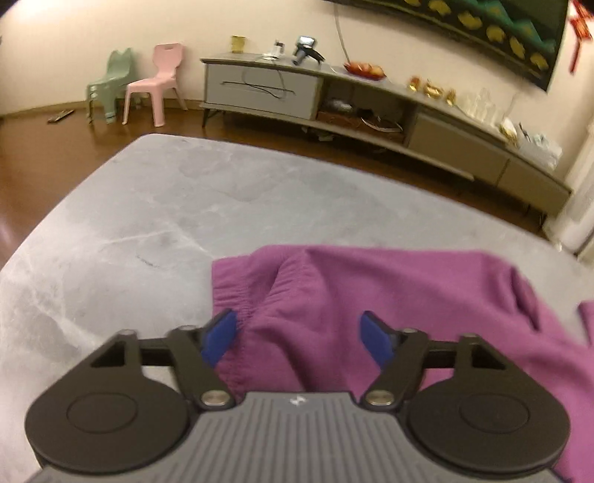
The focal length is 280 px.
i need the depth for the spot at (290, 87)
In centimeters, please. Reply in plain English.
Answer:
The estimated depth of the spot at (290, 87) from the camera is 120.4 cm.
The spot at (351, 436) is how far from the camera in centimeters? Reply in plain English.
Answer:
The distance from the camera to the spot at (351, 436) is 5.0 cm.
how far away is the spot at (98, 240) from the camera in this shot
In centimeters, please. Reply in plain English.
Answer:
The spot at (98, 240) appears at a camera distance of 24.0 cm.
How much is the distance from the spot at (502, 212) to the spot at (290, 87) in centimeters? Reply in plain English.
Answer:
The spot at (290, 87) lies at a distance from the spot at (502, 212) of about 144.1 cm.
